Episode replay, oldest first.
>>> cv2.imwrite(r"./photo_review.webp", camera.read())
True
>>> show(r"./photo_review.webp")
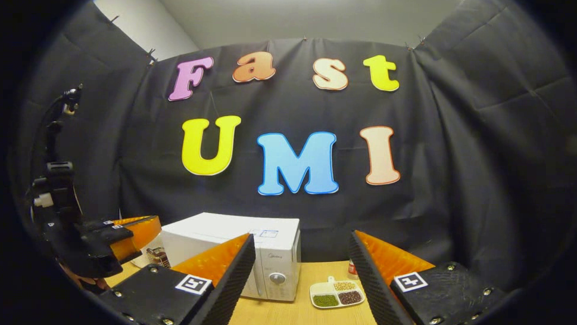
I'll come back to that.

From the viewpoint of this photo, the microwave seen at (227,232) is 0.520 m away.
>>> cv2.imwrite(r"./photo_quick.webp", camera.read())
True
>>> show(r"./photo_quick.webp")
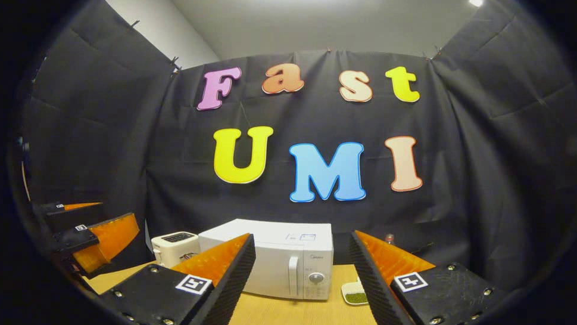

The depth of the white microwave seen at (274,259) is 0.460 m.
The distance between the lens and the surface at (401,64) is 0.883 m.
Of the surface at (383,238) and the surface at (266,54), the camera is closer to the surface at (383,238).
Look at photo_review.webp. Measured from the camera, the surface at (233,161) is 0.813 m away.
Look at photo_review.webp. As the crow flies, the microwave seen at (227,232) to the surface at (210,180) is 0.357 m.
